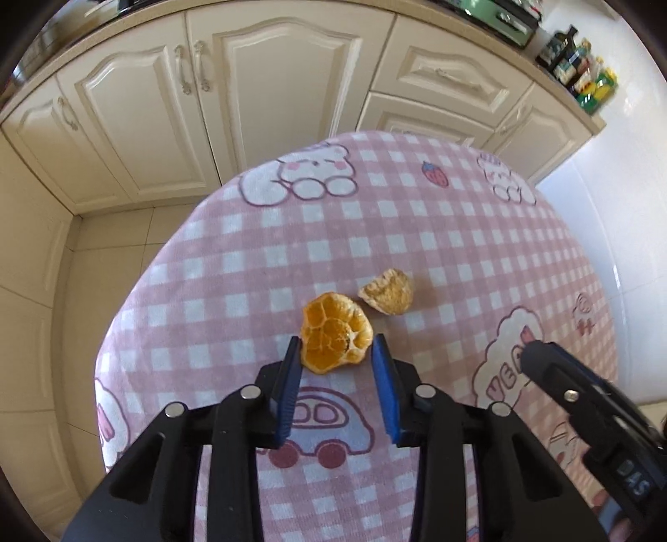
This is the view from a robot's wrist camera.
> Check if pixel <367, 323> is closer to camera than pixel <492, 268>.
Yes
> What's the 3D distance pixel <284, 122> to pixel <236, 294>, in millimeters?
607 mm
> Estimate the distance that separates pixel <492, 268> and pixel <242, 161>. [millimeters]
743 mm
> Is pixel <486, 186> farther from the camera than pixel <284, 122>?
No
